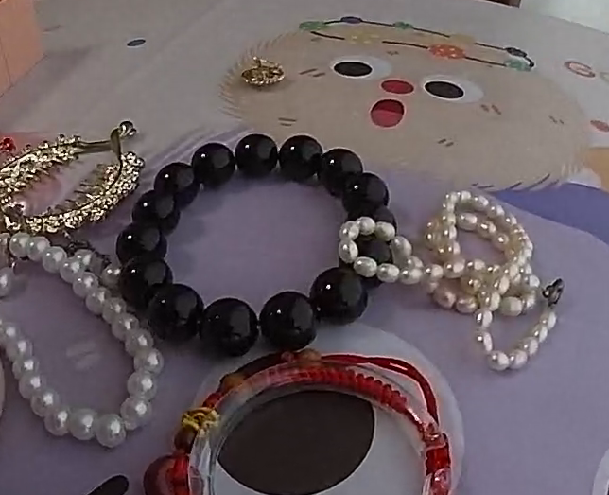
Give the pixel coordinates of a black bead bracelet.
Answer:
(148,284)

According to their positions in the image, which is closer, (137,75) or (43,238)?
(43,238)

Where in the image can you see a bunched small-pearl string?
[479,265]

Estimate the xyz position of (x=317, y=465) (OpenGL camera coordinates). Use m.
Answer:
(0.003, -0.051, -0.129)

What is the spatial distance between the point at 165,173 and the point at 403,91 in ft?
0.41

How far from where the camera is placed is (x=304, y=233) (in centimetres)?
18.9

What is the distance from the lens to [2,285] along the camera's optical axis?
6.74 inches

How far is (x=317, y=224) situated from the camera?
0.19 metres

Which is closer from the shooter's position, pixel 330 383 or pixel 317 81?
pixel 330 383

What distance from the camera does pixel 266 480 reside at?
0.414ft

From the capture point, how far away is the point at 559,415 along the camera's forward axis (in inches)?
5.45

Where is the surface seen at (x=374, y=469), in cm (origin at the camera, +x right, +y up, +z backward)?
(1.6, -5.1, -12.8)

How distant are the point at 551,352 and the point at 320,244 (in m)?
0.08

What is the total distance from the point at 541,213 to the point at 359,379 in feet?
0.34

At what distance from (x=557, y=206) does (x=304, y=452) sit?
0.448ft

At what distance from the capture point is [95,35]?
33.9cm

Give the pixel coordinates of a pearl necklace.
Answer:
(35, 388)

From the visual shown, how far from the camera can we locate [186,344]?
0.16 metres

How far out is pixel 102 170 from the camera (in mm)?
216
